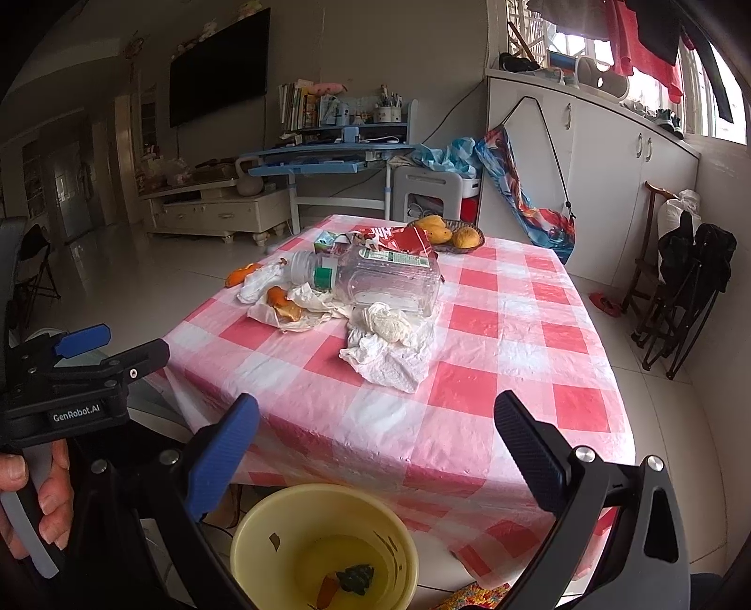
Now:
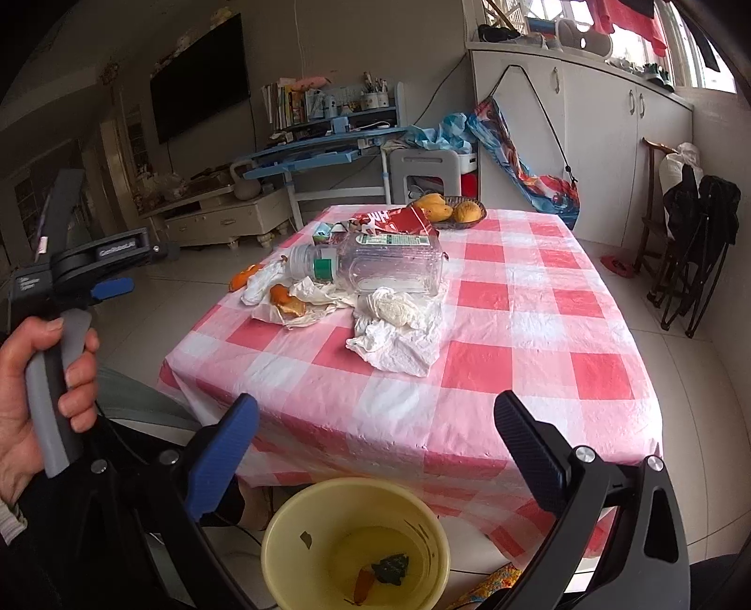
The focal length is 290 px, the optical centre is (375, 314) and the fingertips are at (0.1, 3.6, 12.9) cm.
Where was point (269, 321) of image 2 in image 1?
[264, 321]
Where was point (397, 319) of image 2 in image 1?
[390, 335]
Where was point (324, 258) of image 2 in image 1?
[324, 267]
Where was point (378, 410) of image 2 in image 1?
[365, 420]
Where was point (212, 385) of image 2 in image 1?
[201, 378]
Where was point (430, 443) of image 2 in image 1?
[414, 457]
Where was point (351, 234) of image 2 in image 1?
[354, 247]
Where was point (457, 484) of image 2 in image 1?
[433, 500]
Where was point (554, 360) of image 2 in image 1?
[536, 389]
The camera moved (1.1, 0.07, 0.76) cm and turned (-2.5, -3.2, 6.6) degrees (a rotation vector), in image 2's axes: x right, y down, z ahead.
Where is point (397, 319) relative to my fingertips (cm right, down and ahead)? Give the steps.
Match in image 1: (390, 335)
Lens distortion: small
With the camera's turn undone = (390, 335) rotated by (2.5, 3.2, -6.6) degrees = (408, 320)
Shift in x = 408 − 397 = 11 px
Pixels from centre = 408 − 375 = 33 px
Depth = (focal length × move right − pixels from centre × move ahead) / shift = (290 × 1.1 − 33 × 0.76) / 11 = (319 − 25.08) / 11 = 293.92 / 11 = 26.7 cm
Right of the camera = (x − centre x) × depth / focal length = (397 − 375) × 26.7 / 290 = 2.0 cm
Down from the camera = (y − centre y) × depth / focal length = (319 − 314) × 26.7 / 290 = 0.5 cm
Offset = (right, down, depth) − fingertips = (2.0, 0.5, 26.7) − (0.1, 3.6, 12.9) = (1.9, -3.1, 13.8) cm
Would closing now pinch that exact spot? no
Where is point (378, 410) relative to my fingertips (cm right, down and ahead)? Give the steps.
Match in image 1: (365, 420)
Lens distortion: small
With the camera's turn undone = (365, 420) rotated by (2.5, 3.2, -6.6) degrees = (393, 405)
Shift in x = 393 − 378 = 15 px
Pixels from centre = 393 − 375 = 18 px
Depth = (focal length × move right − pixels from centre × move ahead) / shift = (290 × 1.1 − 18 × 0.76) / 15 = (319 − 13.68) / 15 = 305.32 / 15 = 20.4 cm
Right of the camera ≈ 0.2 cm
Down from the camera ≈ 7.0 cm
Offset = (right, down, depth) − fingertips = (0.2, 7.0, 20.4) − (0.1, 3.6, 12.9) = (0.1, 3.4, 7.5) cm
Would closing now pinch that exact spot? no
